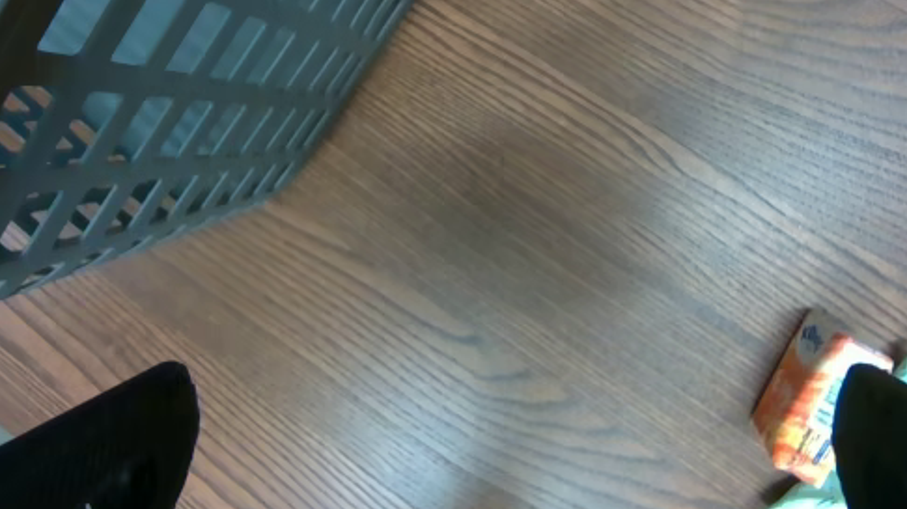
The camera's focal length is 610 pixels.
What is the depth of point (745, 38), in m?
0.341
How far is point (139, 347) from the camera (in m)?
0.417
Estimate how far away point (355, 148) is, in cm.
38.3
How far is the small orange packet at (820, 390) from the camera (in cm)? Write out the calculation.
True size ≈ 7.4 cm
Edges: (776, 467), (851, 338)
Size in the image = √((851 - 776)² + (467 - 338)²) = 149 px
Distance = focal length × true size / size in the image = 610 × 7.4 / 149 = 30.3 cm
